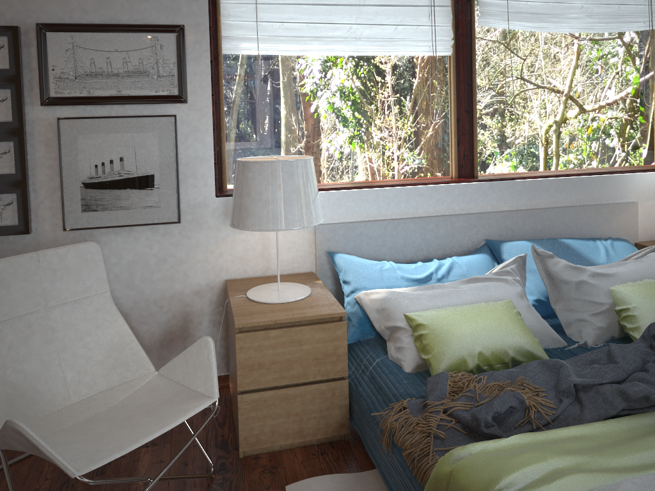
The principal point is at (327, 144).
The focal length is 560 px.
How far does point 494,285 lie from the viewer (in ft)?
7.90

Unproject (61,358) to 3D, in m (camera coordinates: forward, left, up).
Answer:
(2.02, 0.96, -0.78)

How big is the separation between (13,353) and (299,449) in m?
1.09

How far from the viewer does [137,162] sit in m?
2.52

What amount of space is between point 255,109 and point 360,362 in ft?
4.25

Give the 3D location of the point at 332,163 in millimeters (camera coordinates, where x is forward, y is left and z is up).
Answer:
(2922, -28, -103)

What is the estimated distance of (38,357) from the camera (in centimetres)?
196

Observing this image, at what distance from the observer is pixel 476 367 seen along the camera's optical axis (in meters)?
2.02

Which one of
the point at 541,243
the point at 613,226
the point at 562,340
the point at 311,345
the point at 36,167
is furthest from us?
the point at 613,226

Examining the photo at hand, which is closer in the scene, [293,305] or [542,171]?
[293,305]

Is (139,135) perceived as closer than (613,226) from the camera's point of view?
Yes

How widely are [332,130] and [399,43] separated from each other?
576 mm

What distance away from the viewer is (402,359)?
2144 millimetres

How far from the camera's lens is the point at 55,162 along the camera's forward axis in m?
2.48

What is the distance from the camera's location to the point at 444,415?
172 cm

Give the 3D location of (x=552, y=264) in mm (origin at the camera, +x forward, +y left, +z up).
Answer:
(2542, -1024, -550)

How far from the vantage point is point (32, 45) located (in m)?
2.44

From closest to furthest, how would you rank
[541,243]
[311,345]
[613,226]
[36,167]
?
[311,345] < [36,167] < [541,243] < [613,226]

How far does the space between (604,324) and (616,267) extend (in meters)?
0.38

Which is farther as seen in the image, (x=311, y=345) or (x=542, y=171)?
(x=542, y=171)

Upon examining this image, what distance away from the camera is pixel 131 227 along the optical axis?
256 centimetres

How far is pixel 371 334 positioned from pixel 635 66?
2.28m

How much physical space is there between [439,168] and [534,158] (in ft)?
1.94
